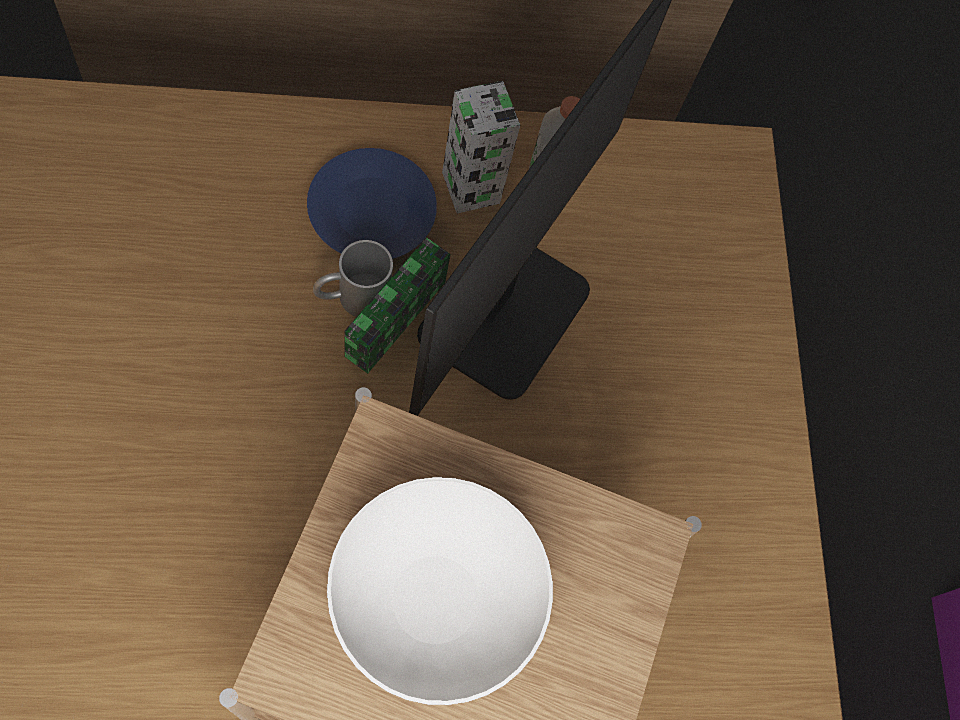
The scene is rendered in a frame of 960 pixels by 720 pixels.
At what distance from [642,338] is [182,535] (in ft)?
2.194

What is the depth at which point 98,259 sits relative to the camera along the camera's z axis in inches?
57.96

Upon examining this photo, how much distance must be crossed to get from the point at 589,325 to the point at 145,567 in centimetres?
66.6

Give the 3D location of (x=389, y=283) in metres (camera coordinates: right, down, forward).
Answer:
(-0.117, -0.099, 1.412)

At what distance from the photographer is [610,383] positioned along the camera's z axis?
1491mm

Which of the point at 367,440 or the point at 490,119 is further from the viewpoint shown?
the point at 490,119

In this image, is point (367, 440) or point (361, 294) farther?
point (361, 294)

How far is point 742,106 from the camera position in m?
2.464

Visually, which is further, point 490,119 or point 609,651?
point 490,119

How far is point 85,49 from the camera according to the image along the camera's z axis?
6.732 feet

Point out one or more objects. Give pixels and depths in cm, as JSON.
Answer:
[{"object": "monitor", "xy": [513, 240], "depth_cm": 117.8}, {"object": "box", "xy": [396, 305], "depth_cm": 140.1}]

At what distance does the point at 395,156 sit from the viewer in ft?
5.134

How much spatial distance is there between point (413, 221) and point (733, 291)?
470 millimetres

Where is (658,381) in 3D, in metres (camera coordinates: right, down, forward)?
(0.246, 0.030, 1.500)

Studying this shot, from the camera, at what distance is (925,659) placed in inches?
80.10

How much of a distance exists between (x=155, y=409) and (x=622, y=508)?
67.7 centimetres

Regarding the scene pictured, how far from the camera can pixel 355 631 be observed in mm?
919

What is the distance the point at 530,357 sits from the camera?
1.481m
